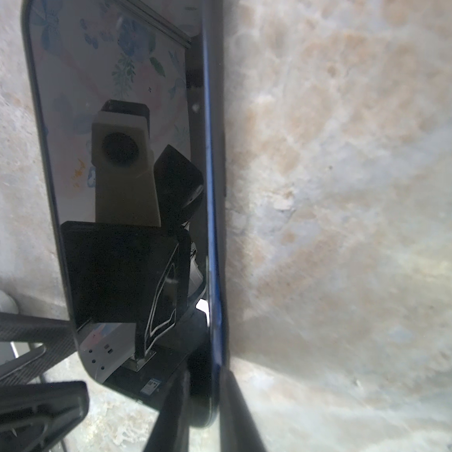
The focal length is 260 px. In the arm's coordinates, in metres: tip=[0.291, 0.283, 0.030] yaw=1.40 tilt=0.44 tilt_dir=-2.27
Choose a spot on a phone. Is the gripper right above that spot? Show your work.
Phone: at (126, 57)
Where the gripper would land: (206, 376)
Offset right in the picture ≈ -0.027 m
Offset up in the picture ≈ 0.102 m
Picture right, in the arm's axes = (cos(yaw), sin(yaw)) = (cos(1.40), sin(1.40)) = (0.170, 0.985)
Picture up, in the arm's axes = (-sin(yaw), cos(yaw)) = (-0.985, 0.170)
Move = offset right · picture right + offset up · picture up = -0.027 · (0.170, 0.985) + 0.102 · (-0.985, 0.170) = (-0.105, -0.009) m
Goal = tip + move = (0.291, 0.283) + (-0.105, -0.009) = (0.186, 0.274) m
Distance to move = √((-0.105)² + (-0.009)²) = 0.105 m
Lined up (within 0.02 m)? 0.105 ≥ 0.02, so no
